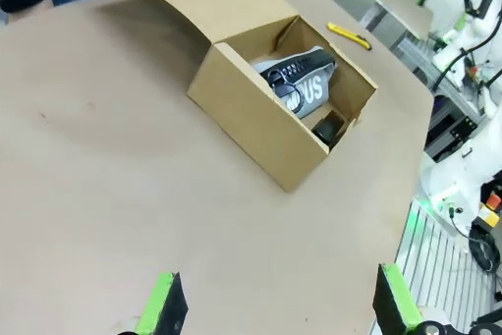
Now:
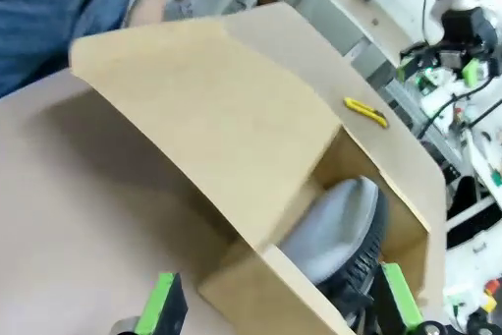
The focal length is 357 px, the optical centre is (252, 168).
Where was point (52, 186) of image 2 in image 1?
[106, 39]
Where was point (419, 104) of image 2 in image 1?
[431, 60]
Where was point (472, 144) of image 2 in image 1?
[488, 99]
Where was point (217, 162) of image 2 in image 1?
[199, 9]
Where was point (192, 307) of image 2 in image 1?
[186, 103]
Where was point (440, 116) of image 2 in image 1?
[452, 70]
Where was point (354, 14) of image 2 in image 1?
out of view
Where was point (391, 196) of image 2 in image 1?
[345, 66]
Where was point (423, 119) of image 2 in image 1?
[436, 74]
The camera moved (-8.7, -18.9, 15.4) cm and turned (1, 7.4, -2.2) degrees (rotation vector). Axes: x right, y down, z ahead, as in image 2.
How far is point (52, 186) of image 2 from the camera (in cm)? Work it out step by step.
In image 1: (106, 39)
Lens distortion: too large to triangulate
Depth by eye ≈ 25.0 cm
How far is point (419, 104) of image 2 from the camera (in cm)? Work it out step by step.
In image 1: (431, 60)
Lens distortion: too large to triangulate
Depth by eye ≈ 160.5 cm
